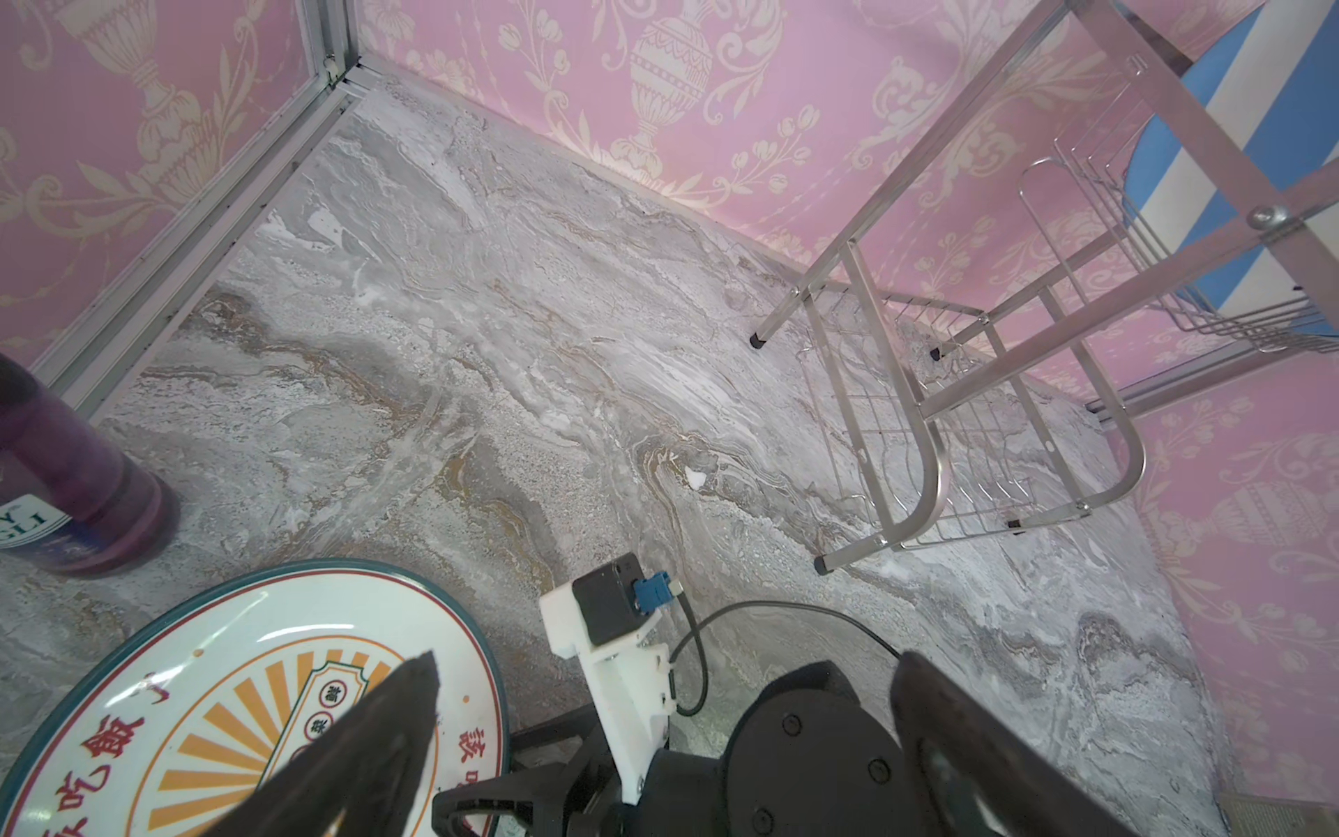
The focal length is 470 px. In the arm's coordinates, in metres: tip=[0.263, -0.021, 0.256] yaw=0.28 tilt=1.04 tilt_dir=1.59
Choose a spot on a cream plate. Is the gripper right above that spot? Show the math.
Cream plate: at (230, 684)
Where the gripper would land: (503, 695)
Error right in the image ≈ -0.134 m
Error up in the image ≈ 0.005 m
Image right, in the arm's axes = (cos(yaw), sin(yaw)) = (cos(0.28), sin(0.28)) = (0.961, 0.276)
Image up, in the arm's axes = (-sin(yaw), cos(yaw)) = (-0.276, 0.961)
Move = error right · image right + error up · image up = -0.134 · (0.961, 0.276) + 0.005 · (-0.276, 0.961) = (-0.130, -0.032) m
Target = tip + move = (0.263, -0.021) + (-0.130, -0.032) = (0.133, -0.053) m
Distance to move = √((-0.130)² + (-0.032)²) = 0.134 m
Lined up (within 0.02 m)? 0.134 ≥ 0.02, so no
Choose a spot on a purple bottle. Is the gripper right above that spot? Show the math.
Purple bottle: at (118, 515)
Where the gripper would land: (503, 695)
Error right in the image ≈ -0.191 m
Error up in the image ≈ 0.071 m
Image right, in the arm's axes = (cos(yaw), sin(yaw)) = (cos(0.28), sin(0.28)) = (0.961, 0.276)
Image up, in the arm's axes = (-sin(yaw), cos(yaw)) = (-0.276, 0.961)
Move = error right · image right + error up · image up = -0.191 · (0.961, 0.276) + 0.071 · (-0.276, 0.961) = (-0.203, 0.016) m
Target = tip + move = (0.263, -0.021) + (-0.203, 0.016) = (0.060, -0.005) m
Distance to move = √((-0.203)² + 0.016²) = 0.204 m
Lined up (within 0.02 m)? 0.204 ≥ 0.02, so no
